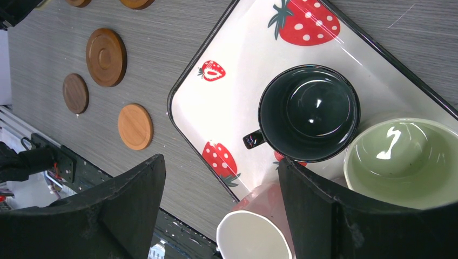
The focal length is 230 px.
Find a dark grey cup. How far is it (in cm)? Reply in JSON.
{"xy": [309, 113], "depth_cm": 29.0}
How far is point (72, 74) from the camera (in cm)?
51.1
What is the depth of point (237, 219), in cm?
24.5
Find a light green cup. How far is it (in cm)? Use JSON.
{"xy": [401, 164], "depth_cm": 25.2}
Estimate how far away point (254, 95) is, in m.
0.324
